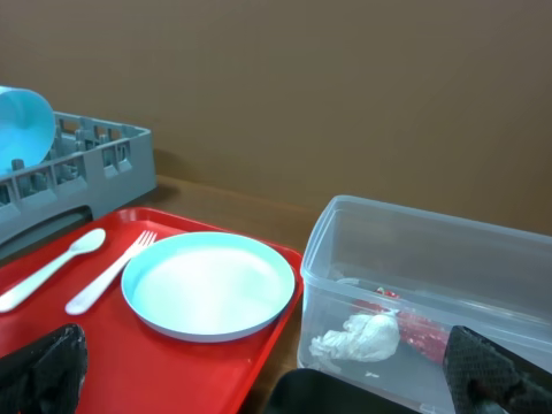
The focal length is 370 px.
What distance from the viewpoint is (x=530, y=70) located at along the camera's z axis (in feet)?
1.52

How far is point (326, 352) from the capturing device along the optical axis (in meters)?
0.31

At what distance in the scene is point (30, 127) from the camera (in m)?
0.48

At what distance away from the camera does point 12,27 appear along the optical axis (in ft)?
2.30

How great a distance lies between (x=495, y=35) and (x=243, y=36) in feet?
1.11

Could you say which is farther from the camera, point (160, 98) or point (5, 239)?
point (160, 98)

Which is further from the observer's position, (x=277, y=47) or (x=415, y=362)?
(x=277, y=47)

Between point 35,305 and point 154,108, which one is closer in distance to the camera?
point 35,305

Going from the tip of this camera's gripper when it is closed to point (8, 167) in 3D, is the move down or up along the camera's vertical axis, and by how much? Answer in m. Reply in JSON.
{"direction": "up", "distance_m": 0.085}

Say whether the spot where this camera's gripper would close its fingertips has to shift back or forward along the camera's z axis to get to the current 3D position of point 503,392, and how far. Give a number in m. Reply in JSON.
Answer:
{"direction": "back", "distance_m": 0.021}

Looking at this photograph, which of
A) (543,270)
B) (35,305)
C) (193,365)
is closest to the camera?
(193,365)

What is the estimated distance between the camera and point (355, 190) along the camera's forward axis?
0.60 m

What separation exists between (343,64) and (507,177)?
276 millimetres

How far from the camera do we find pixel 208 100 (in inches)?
24.56

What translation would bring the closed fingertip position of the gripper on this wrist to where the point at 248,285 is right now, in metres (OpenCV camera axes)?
(-0.027, 0.053, 0.321)

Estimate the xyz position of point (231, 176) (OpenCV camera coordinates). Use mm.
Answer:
(-79, -54, 666)

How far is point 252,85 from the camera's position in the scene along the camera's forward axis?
589 mm

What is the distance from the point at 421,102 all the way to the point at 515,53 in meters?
0.12

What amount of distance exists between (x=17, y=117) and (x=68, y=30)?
28.8 cm

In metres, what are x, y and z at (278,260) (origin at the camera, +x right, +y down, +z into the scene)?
(0.003, 0.063, 0.443)

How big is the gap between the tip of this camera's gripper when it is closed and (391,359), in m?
0.23

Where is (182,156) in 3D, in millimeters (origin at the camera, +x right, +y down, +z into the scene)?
(-173, -92, 685)

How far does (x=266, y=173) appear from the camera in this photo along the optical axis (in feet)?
2.10

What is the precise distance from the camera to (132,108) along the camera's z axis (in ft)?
2.23

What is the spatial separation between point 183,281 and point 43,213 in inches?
7.85

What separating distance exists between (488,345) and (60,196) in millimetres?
506

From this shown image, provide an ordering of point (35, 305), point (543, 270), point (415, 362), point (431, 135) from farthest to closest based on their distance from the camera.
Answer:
point (431, 135)
point (543, 270)
point (35, 305)
point (415, 362)
